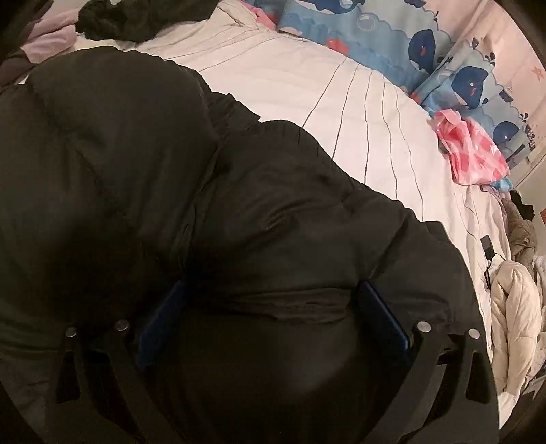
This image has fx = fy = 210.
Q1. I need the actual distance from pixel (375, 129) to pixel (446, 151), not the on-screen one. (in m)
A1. About 0.314m apart.

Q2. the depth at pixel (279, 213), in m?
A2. 0.120m.

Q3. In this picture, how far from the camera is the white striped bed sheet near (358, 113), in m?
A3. Estimated at 0.411m.

